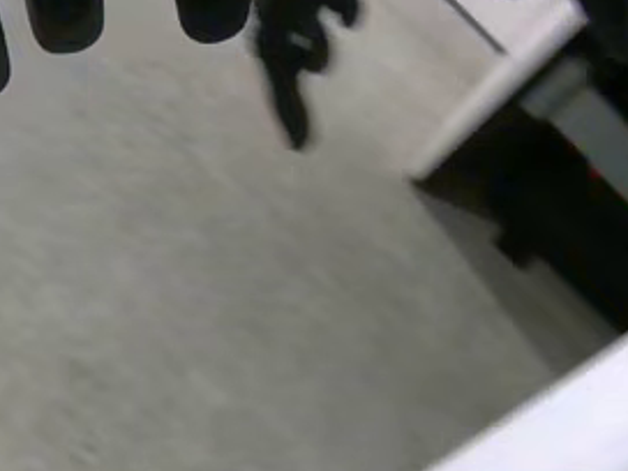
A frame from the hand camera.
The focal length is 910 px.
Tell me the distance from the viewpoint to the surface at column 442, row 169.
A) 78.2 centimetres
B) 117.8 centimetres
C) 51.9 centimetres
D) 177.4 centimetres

D) 177.4 centimetres

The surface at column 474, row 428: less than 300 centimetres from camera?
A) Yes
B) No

A) Yes

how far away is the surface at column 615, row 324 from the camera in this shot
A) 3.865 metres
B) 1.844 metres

B) 1.844 metres

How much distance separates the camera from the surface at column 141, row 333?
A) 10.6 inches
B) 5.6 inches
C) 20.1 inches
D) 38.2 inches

D) 38.2 inches

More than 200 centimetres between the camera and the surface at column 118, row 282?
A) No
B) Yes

A) No

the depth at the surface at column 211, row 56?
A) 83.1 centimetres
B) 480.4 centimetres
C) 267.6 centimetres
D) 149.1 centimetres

D) 149.1 centimetres

